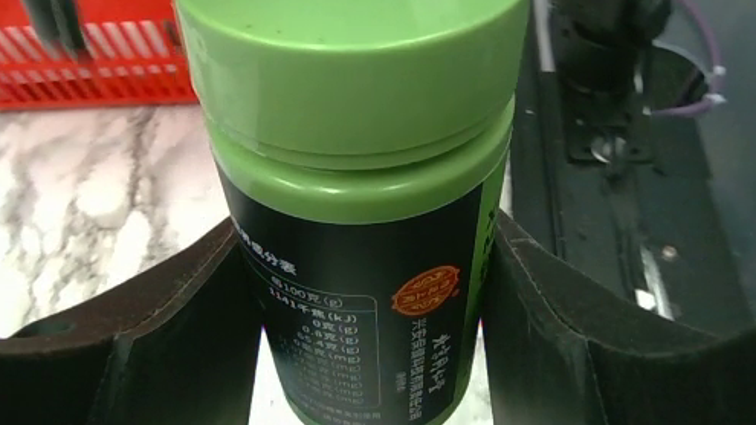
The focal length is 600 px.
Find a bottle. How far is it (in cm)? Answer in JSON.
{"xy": [353, 19], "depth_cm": 6.7}
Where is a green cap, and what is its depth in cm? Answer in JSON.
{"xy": [381, 68], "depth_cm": 6.4}
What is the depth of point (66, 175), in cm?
50.2
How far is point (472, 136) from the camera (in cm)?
7.8
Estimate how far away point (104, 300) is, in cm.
8.8
